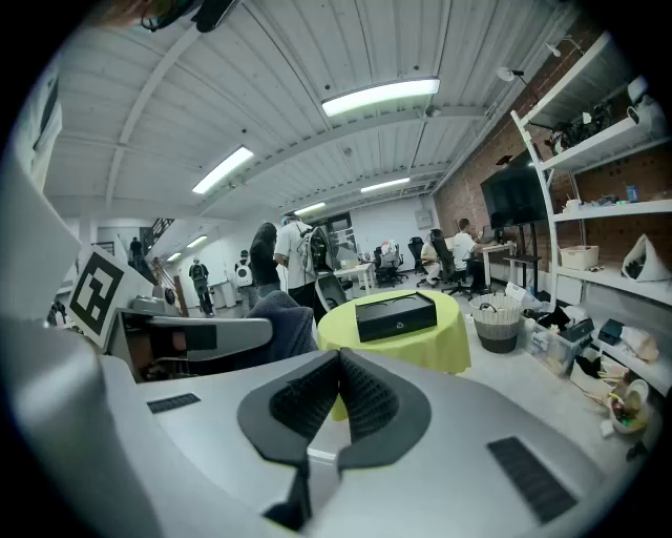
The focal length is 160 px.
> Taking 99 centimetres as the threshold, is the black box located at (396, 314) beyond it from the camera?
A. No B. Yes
A. No
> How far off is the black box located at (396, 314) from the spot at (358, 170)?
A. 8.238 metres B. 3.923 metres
B. 3.923 metres
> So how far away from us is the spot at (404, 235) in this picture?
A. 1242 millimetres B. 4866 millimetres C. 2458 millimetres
B. 4866 millimetres
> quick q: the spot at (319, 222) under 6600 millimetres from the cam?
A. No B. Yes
B. Yes
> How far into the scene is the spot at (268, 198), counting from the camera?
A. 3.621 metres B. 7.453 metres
A. 3.621 metres
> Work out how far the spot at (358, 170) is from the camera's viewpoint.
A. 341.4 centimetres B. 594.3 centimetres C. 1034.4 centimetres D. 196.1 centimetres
A. 341.4 centimetres
